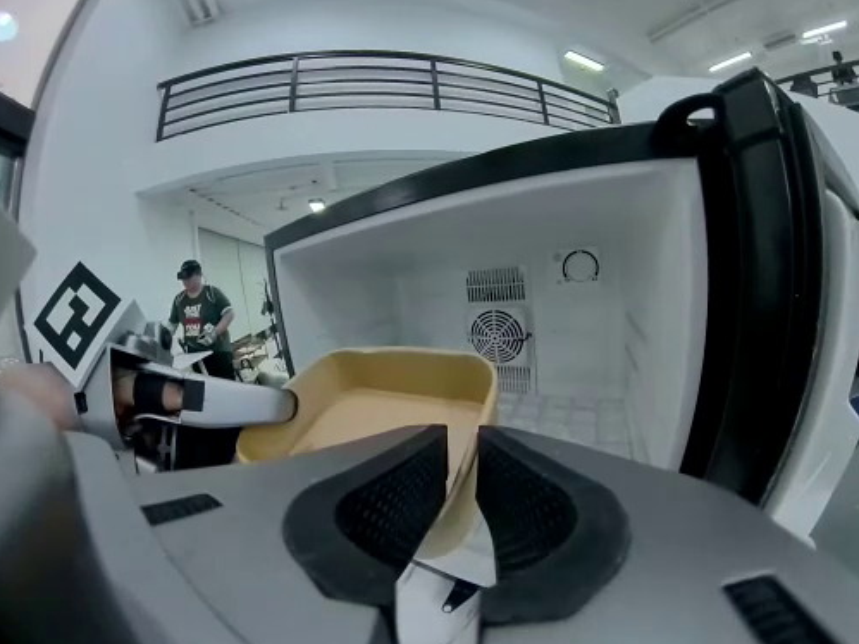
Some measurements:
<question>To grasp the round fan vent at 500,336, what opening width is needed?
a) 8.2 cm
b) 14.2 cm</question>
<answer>a) 8.2 cm</answer>
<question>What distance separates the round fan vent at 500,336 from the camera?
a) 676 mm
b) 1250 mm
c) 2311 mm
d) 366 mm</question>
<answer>d) 366 mm</answer>
